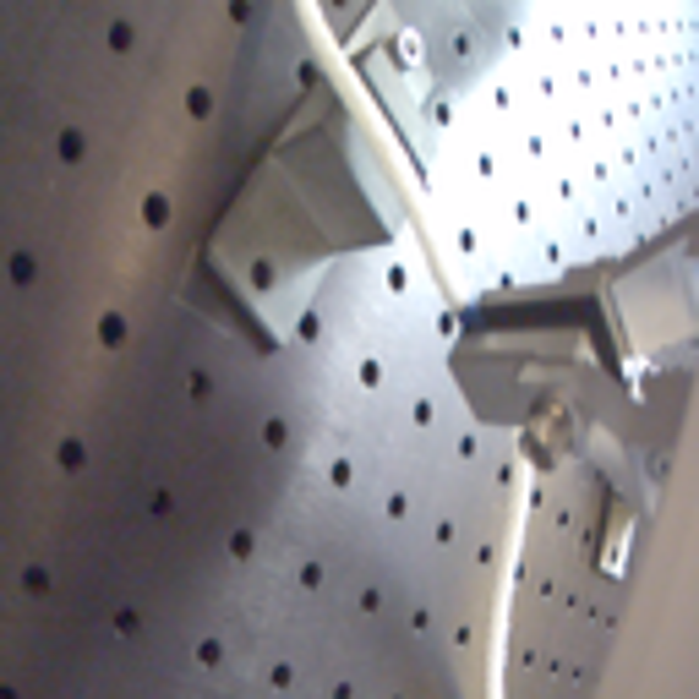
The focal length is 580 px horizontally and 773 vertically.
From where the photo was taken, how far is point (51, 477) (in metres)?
0.119

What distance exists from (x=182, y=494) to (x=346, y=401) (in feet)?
0.174

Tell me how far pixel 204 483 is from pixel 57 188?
66mm

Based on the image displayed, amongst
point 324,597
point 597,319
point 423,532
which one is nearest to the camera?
point 597,319

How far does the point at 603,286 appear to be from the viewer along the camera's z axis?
109 millimetres

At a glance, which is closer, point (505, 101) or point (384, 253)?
point (384, 253)

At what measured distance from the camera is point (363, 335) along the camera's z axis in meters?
0.171

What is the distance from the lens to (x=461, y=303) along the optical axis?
13.4 cm

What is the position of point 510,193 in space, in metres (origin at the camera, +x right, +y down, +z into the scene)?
(0.060, -0.046, 0.212)

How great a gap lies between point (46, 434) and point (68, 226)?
1.42 inches

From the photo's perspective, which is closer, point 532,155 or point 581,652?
point 532,155

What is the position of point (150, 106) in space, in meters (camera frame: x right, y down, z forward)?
(-0.050, -0.046, 0.130)

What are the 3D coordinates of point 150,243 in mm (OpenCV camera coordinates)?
(-49, -20, 132)

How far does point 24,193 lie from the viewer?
11.3cm

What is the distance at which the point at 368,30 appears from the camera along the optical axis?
0.543 feet

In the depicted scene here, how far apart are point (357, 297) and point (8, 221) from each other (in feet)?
0.322

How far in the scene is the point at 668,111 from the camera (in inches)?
12.24

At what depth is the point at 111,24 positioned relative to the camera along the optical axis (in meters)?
0.123

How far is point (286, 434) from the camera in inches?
6.15

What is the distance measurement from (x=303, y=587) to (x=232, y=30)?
0.119m

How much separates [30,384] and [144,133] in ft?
0.172

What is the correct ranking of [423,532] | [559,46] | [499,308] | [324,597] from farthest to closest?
[559,46] → [423,532] → [324,597] → [499,308]

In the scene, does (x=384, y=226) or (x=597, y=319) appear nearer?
(x=597, y=319)
